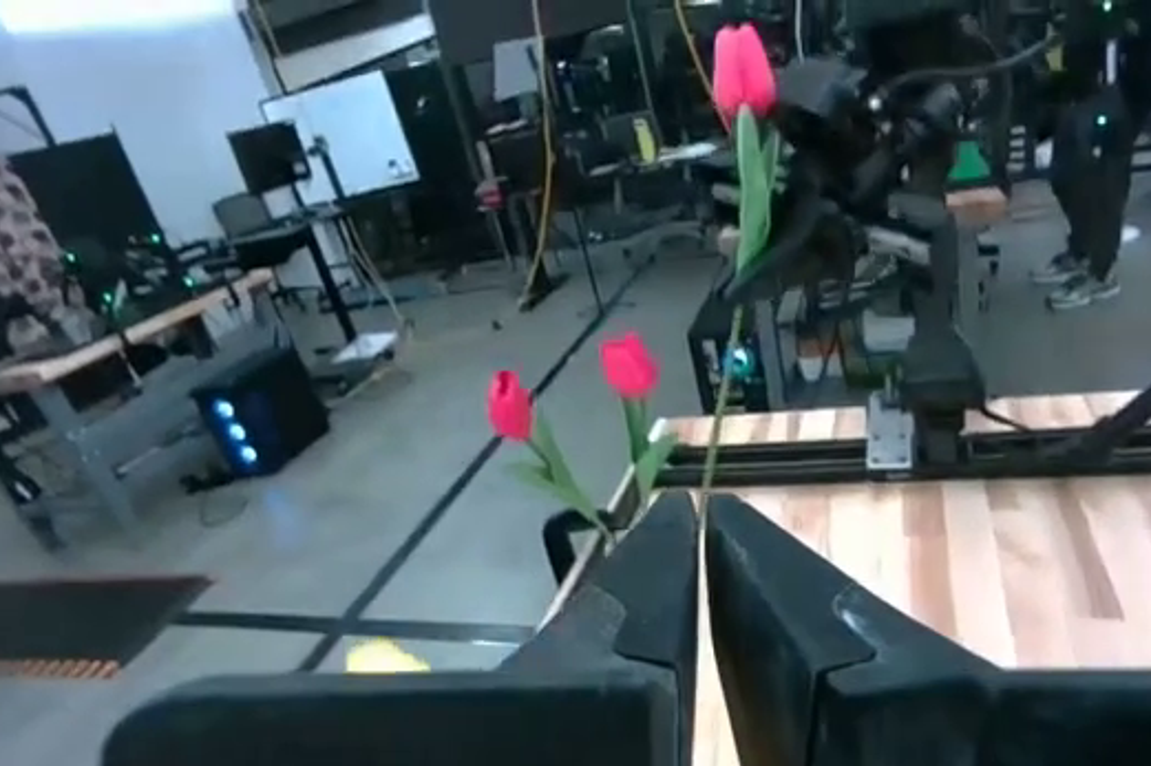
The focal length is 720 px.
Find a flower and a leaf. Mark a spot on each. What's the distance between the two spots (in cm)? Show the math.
Flower: pixel (509, 400), depth ≈ 47.6 cm
Leaf: pixel (652, 462), depth ≈ 53.8 cm
Offset in the image plane ≈ 10.7 cm
Depth offset = 53.8 − 47.6 = 6.2 cm
Straight-line distance = √(offset in the image plane² + depth offset²) = √(10.7² + 6.2²) = 12.4 cm
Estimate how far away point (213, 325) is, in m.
3.854
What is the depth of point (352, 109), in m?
5.036
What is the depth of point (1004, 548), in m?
0.698
